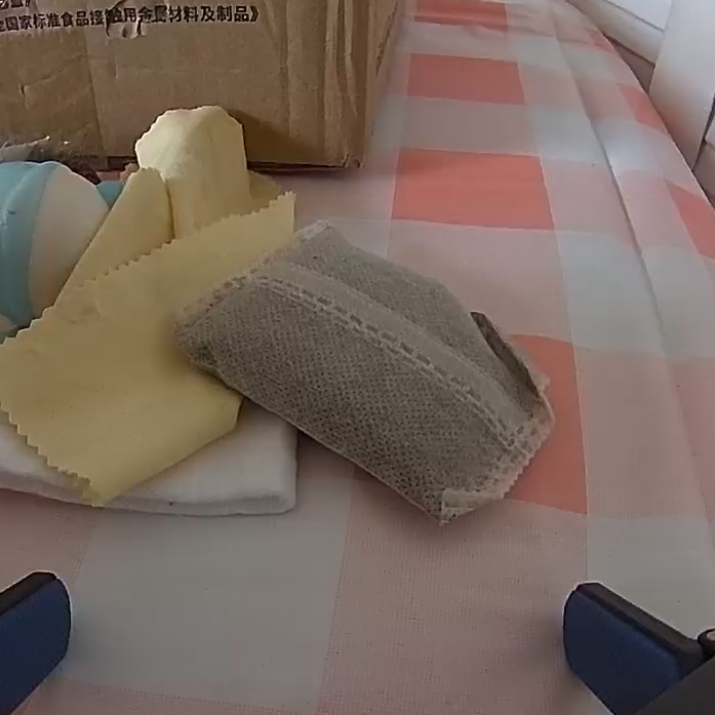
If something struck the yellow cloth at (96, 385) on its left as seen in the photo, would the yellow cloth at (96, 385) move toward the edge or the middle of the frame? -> the middle
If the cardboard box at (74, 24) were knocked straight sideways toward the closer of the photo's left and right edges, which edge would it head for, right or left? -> left
